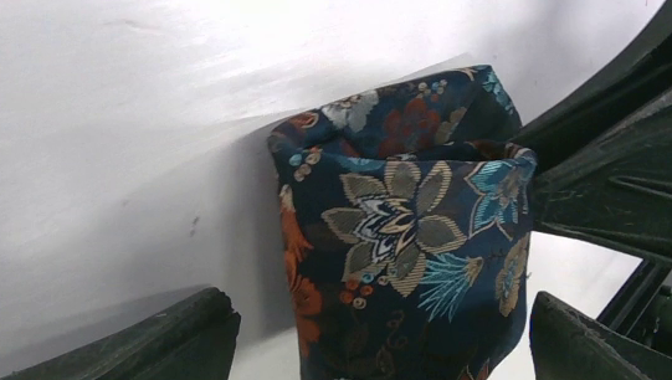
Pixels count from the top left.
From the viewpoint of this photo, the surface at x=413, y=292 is 5.3 inches away.
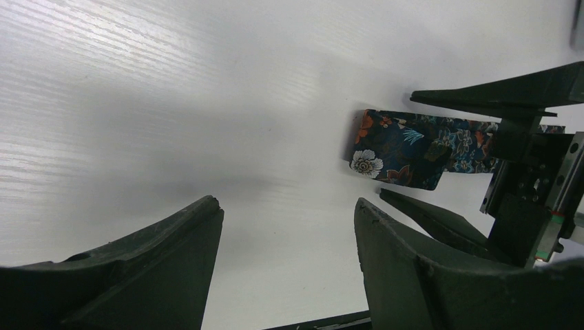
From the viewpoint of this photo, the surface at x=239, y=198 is 8.4 inches away.
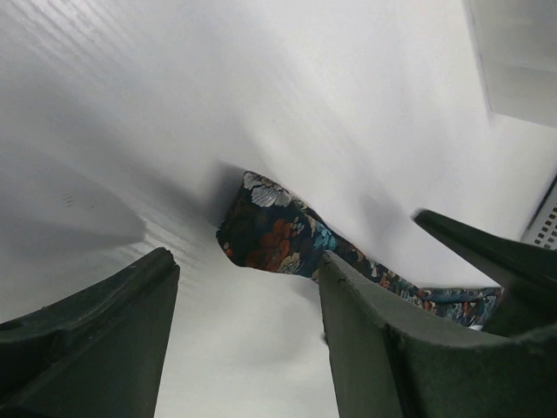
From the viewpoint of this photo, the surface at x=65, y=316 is 3.1 inches away.
